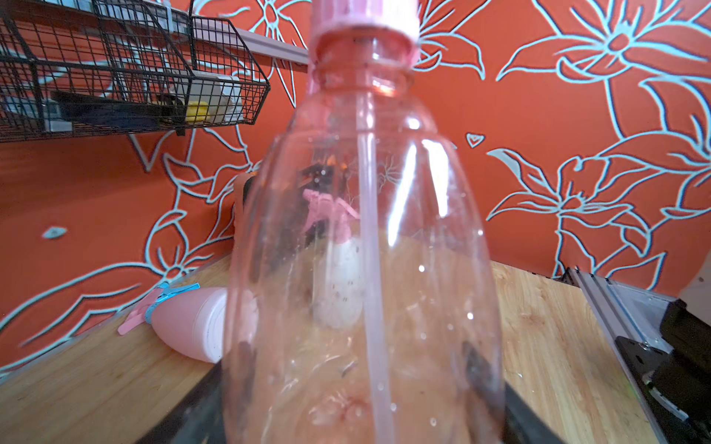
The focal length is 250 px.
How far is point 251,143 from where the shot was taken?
56.8 centimetres

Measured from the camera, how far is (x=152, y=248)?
42.7 cm

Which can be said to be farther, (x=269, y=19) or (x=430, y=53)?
(x=430, y=53)

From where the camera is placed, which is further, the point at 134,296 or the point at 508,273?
the point at 508,273

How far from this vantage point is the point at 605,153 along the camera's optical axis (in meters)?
0.51

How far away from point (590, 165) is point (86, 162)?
0.88 metres

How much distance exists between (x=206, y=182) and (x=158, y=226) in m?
0.11

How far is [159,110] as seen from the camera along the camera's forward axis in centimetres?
27.2

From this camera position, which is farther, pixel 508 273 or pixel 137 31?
pixel 508 273

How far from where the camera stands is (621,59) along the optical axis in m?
0.46

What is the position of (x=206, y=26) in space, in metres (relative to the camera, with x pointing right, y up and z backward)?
(-0.235, 0.270, -0.380)

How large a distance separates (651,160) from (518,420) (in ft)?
2.29

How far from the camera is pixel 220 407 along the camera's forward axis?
73 millimetres

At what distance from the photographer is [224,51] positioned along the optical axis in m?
0.44

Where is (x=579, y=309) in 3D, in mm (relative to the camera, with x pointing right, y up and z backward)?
(425, -172, -482)

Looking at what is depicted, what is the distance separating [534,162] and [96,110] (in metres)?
0.73

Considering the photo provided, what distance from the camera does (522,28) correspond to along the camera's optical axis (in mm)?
507
